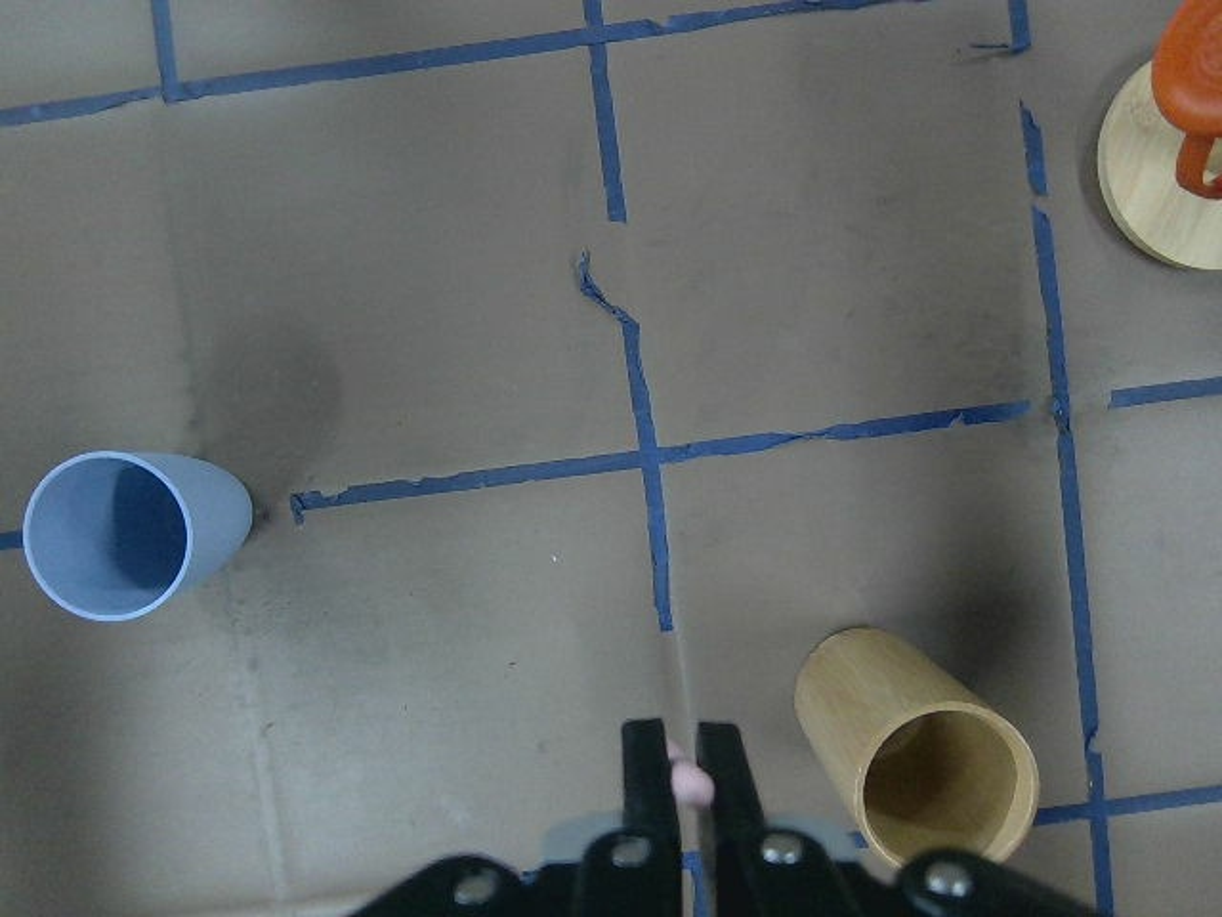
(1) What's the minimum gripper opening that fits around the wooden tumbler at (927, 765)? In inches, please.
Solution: 3.0 inches.
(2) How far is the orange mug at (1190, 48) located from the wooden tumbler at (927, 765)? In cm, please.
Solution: 35.8 centimeters.
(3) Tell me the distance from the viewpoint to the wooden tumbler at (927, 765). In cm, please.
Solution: 47.0 centimeters.
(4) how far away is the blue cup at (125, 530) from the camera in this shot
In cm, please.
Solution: 47.1 centimeters.
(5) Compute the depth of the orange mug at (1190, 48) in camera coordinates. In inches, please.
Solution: 14.2 inches.
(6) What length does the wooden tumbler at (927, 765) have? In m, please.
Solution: 0.140 meters.
